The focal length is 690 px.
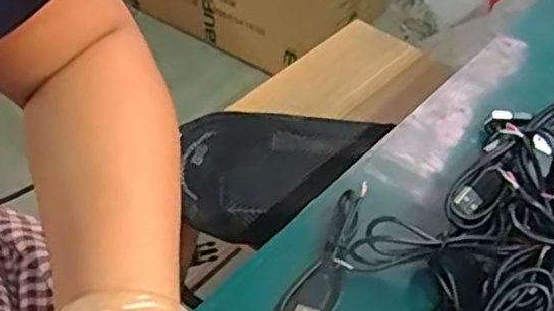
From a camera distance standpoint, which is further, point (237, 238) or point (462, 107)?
point (237, 238)

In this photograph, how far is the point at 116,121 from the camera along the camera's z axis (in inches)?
13.13

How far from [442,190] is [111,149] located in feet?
0.653

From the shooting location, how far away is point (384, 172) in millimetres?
424

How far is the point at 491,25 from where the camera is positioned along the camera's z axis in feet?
4.787

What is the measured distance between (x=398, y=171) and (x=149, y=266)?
7.73 inches

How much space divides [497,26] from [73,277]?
132.3 cm

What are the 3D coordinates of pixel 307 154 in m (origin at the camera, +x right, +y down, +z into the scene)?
(0.028, 0.000, 0.645)

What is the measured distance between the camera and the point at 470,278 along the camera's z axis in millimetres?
351

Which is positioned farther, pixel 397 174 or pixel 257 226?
pixel 257 226

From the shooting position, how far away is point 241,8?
1.517 metres

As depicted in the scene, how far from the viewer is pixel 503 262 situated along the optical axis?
1.107ft

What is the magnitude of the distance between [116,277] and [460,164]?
0.807ft

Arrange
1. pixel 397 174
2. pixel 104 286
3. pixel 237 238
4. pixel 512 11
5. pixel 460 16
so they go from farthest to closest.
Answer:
pixel 460 16
pixel 512 11
pixel 237 238
pixel 397 174
pixel 104 286

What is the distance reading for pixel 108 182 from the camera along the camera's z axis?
30.8 centimetres

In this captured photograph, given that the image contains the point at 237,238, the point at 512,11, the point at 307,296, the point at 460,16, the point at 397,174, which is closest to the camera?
the point at 307,296

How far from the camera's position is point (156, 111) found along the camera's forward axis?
349mm

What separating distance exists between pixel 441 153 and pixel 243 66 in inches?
46.15

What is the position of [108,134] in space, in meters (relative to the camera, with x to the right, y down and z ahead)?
(-0.081, -0.010, 0.329)

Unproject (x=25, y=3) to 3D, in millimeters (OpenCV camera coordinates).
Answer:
(-104, -63, 287)

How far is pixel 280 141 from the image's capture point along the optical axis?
2.123 ft

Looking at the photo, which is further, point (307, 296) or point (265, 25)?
point (265, 25)

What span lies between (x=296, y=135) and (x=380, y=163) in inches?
8.89
